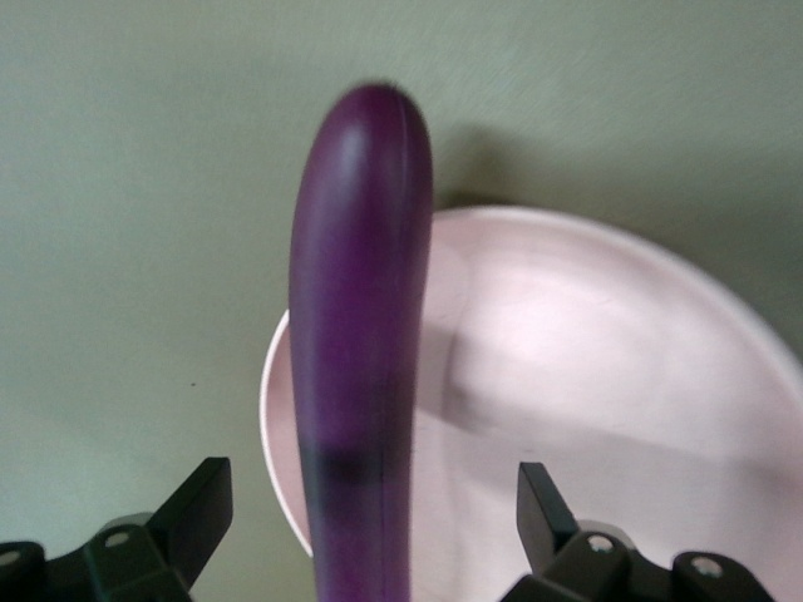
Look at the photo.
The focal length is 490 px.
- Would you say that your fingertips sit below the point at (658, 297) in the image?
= yes
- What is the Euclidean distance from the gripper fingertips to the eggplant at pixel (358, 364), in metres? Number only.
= 0.059
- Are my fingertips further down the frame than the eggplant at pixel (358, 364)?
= yes
